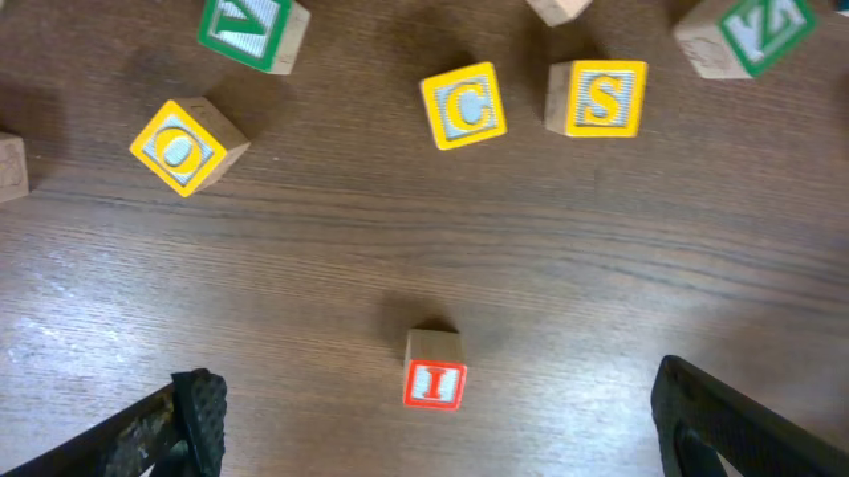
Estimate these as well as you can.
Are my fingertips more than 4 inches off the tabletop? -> Yes.
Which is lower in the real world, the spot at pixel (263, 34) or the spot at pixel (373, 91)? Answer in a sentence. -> The spot at pixel (373, 91) is lower.
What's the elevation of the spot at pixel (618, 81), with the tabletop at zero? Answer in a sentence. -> It's 1.2 inches up.
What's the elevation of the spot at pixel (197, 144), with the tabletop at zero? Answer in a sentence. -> Its height is 1.3 inches.
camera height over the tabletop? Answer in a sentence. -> It's 8.7 inches up.
